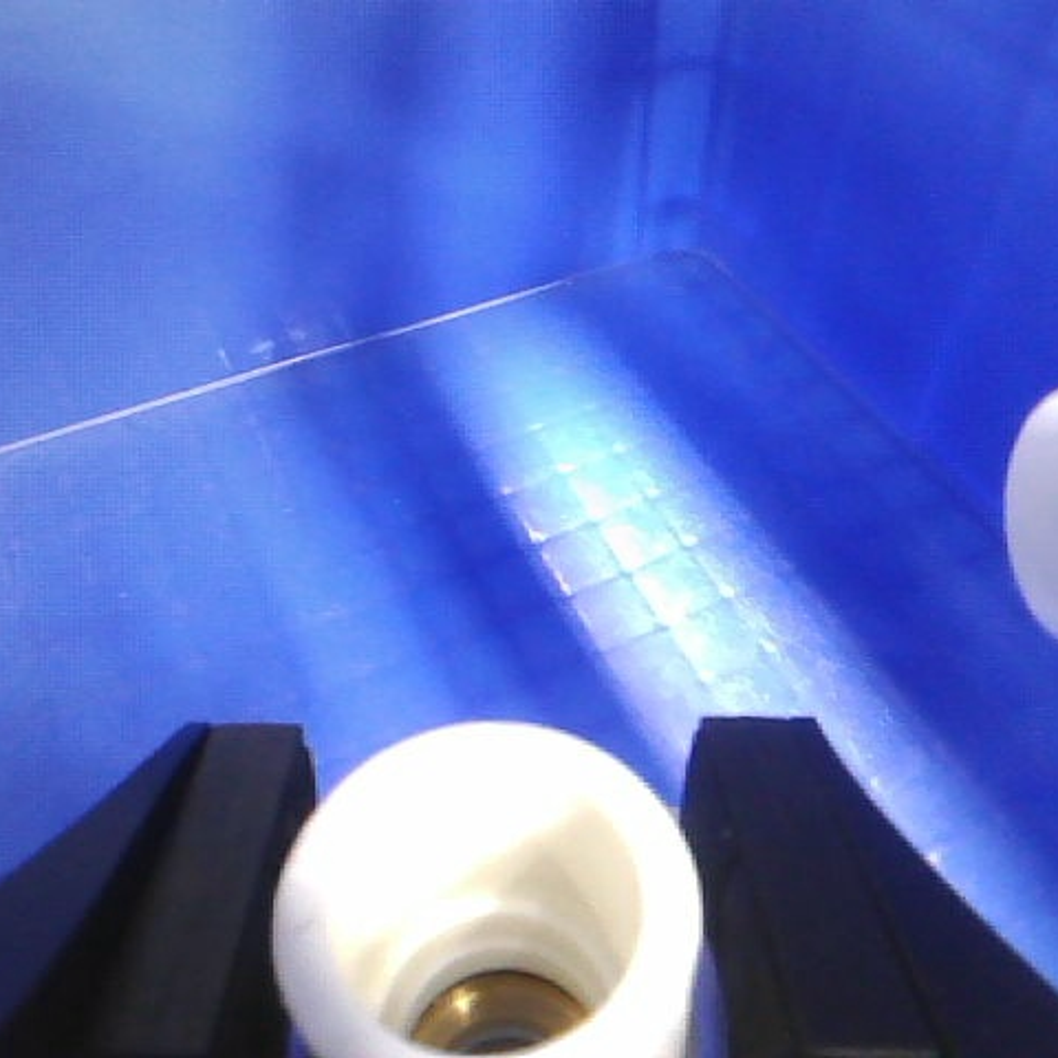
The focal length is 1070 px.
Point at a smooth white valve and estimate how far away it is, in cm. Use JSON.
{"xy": [490, 891], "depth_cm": 10.5}
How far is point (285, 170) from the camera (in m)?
0.32
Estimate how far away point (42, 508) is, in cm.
33.6
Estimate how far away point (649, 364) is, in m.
0.37
